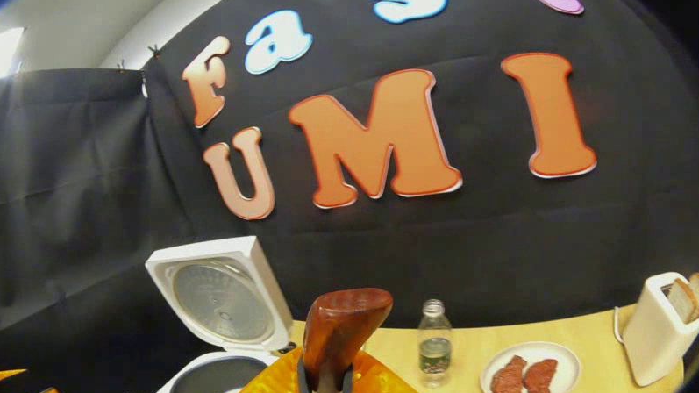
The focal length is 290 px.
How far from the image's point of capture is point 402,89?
22.81 inches

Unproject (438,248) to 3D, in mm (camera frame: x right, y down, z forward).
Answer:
(213, 135, 632)

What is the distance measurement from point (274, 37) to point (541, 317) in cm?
111.5

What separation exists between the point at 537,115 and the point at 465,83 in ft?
0.567

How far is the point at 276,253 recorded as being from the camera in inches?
33.78

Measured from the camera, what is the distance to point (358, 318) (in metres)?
0.088

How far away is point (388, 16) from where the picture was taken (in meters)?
0.544

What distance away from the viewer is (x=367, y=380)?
0.300 ft

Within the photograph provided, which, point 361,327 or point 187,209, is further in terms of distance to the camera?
point 187,209

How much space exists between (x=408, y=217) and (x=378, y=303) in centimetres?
57.1

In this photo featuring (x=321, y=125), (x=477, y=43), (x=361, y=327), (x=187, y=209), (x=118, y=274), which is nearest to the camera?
(x=361, y=327)

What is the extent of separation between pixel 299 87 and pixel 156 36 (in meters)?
1.004

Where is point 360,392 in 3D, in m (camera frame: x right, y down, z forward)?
(0.006, 0.084, 0.083)

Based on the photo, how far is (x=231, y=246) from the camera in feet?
1.126

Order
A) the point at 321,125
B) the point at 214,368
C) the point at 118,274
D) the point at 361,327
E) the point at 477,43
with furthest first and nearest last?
the point at 118,274 > the point at 321,125 > the point at 477,43 > the point at 214,368 > the point at 361,327

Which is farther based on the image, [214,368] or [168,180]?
[168,180]

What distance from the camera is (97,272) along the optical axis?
26.63 inches

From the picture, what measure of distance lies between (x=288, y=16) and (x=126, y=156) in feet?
2.839

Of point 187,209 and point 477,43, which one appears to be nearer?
point 477,43

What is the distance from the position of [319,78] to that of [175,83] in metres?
0.690

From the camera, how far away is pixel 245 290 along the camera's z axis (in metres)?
0.371

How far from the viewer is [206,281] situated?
14.83 inches

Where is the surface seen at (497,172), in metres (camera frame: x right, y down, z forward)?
(0.318, -0.064, 0.544)
